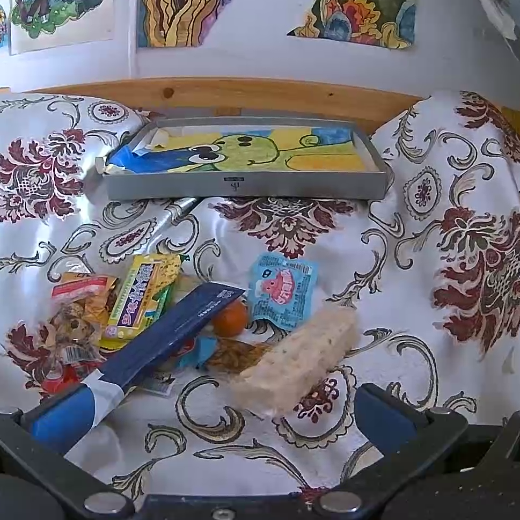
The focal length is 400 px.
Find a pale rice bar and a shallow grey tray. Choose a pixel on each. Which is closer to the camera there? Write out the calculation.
Pale rice bar: pixel (300, 361), depth ≈ 26.1 cm
Shallow grey tray: pixel (247, 184), depth ≈ 46.0 cm
Comparison: 26.1 < 46.0
Answer: pale rice bar
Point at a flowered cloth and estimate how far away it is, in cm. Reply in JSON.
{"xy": [461, 382], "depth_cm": 25.3}
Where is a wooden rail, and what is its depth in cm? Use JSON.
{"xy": [220, 93], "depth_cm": 64.3}
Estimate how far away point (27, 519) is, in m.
0.047
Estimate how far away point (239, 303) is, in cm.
35.7
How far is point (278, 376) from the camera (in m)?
0.247
